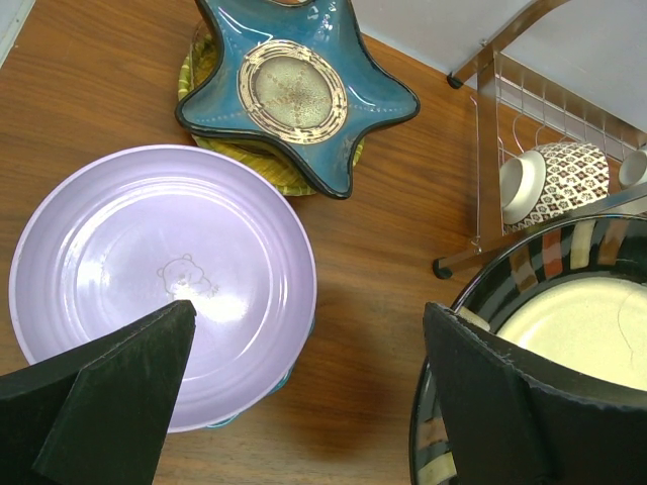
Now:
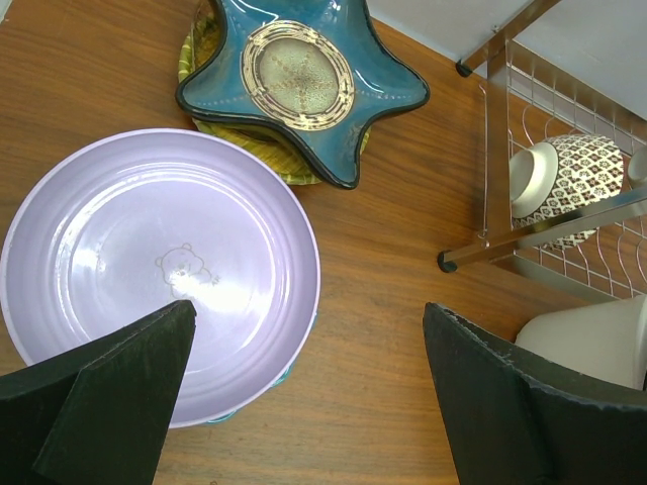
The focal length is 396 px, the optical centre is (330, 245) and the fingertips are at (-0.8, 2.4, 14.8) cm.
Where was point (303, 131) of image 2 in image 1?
[298, 145]
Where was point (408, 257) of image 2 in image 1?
[404, 264]
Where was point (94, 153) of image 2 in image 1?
[98, 169]
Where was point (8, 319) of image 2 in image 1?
[17, 329]
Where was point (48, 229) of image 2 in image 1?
[54, 242]
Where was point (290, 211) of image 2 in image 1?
[287, 221]
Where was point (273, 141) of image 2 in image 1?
[270, 155]
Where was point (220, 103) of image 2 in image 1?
[218, 119]
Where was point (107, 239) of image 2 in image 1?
[111, 251]
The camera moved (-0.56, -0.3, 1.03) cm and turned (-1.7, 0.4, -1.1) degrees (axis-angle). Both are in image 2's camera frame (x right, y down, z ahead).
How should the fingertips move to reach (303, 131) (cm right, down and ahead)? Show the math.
In image 1: (298, 145)
Lens distortion: small
With the camera's turn undone = (298, 145) rotated by (1.7, -0.4, 1.1) degrees = (297, 132)
Disparity in x = 297 - 303 = -6 px, too small to triangulate
Estimated depth: about 32.9 cm
Right of the camera = (x - centre x) * depth / focal length = (303 - 330) * 32.9 / 396 = -2.2 cm
Down from the camera = (y - centre y) * depth / focal length = (131 - 245) * 32.9 / 396 = -9.5 cm
From the fingertips = (right, down, depth) - fingertips = (-2.2, -9.5, 32.9) - (-0.8, 2.4, 14.8) = (-1.4, -11.9, 18.1) cm
If I closed now, would that point be between the fingertips? no
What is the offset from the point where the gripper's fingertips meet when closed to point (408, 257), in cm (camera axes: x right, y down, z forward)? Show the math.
In image 1: (404, 264)
Lens distortion: small
With the camera's turn undone = (404, 264) rotated by (1.7, -0.4, 1.1) degrees = (401, 254)
Disparity in x = 401 - 408 = -7 px, too small to triangulate
Estimated depth: about 39.4 cm
Right of the camera: about 7.9 cm
Down from the camera: about 1.1 cm
From the fingertips = (right, down, depth) - fingertips = (7.9, 1.1, 39.4) - (-0.8, 2.4, 14.8) = (8.7, -1.3, 24.6) cm
If I closed now, would that point be between the fingertips? no
